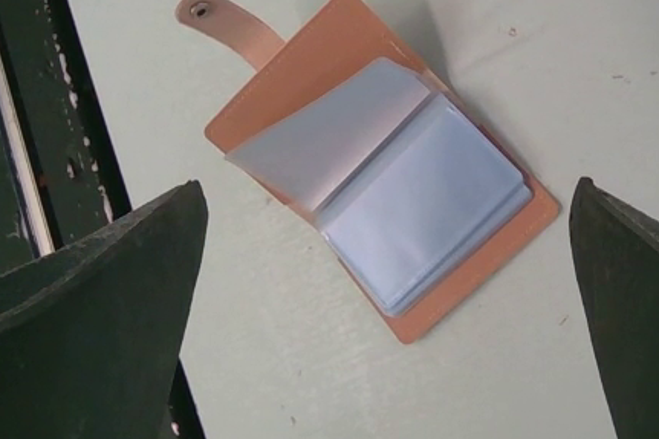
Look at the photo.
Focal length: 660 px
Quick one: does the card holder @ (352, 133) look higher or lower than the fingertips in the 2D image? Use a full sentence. The card holder @ (352, 133) is higher in the 2D image.
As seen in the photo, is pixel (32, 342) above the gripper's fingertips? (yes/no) No.
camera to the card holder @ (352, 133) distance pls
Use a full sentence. The card holder @ (352, 133) has a depth from the camera of 341 millimetres.
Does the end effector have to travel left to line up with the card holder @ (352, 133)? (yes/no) Yes
